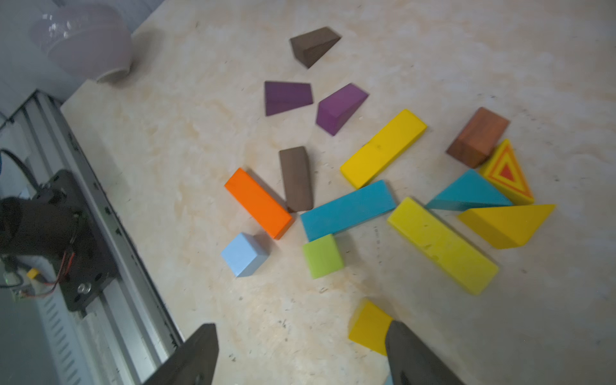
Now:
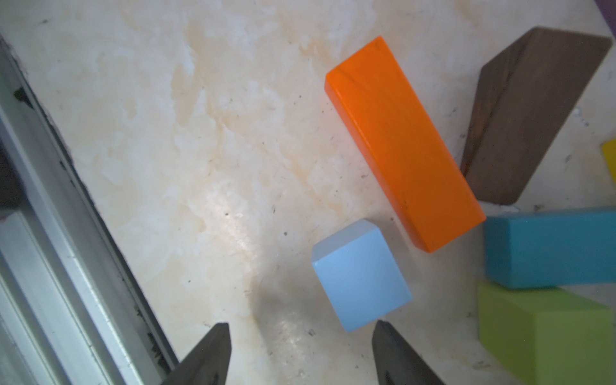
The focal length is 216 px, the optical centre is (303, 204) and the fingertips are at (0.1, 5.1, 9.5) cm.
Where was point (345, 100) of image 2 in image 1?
[231, 192]
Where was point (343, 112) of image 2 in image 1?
[233, 196]
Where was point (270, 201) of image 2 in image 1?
[215, 241]
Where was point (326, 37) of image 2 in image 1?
[228, 171]
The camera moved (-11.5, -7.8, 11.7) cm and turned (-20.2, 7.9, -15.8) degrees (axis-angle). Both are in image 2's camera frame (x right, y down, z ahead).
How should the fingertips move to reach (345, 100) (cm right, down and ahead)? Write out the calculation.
In image 1: (231, 192)
Lens distortion: small
Without the rotation = (231, 192) rotated by (20.2, -7.9, 15.8) degrees = (205, 80)
Parallax in x = 205 - 345 = -140 px
Pixels from centre = 205 - 303 = -98 px
Depth = (focal length · move right - pixels from centre · move ahead) / parallax = (216 · (-11.5) - (-98) · 11.7) / (-140) = (-2484 - (-1146.6)) / (-140) = -1337.4 / (-140) = 9.6 cm
Right of the camera ≈ 1.8 cm
Down from the camera ≈ -4.3 cm
From the fingertips = (right, down, depth) - fingertips = (1.8, -4.3, 9.6) - (0.1, 5.1, 9.5) = (1.7, -9.4, 0.1) cm
Would closing now pinch that exact spot? no
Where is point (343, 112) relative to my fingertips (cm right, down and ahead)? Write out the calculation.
In image 1: (233, 196)
Lens distortion: small
Without the rotation = (233, 196) rotated by (20.2, -7.9, 15.8) degrees = (207, 86)
Parallax in x = 207 - 343 = -136 px
Pixels from centre = 207 - 303 = -96 px
Depth = (focal length · move right - pixels from centre · move ahead) / parallax = (216 · (-11.5) - (-96) · 11.7) / (-136) = (-2484 - (-1123.2)) / (-136) = -1360.8 / (-136) = 10.0 cm
Right of the camera ≈ 1.8 cm
Down from the camera ≈ -4.0 cm
From the fingertips = (right, down, depth) - fingertips = (1.8, -4.0, 10.0) - (0.1, 5.1, 9.5) = (1.7, -9.1, 0.5) cm
Would closing now pinch that exact spot? no
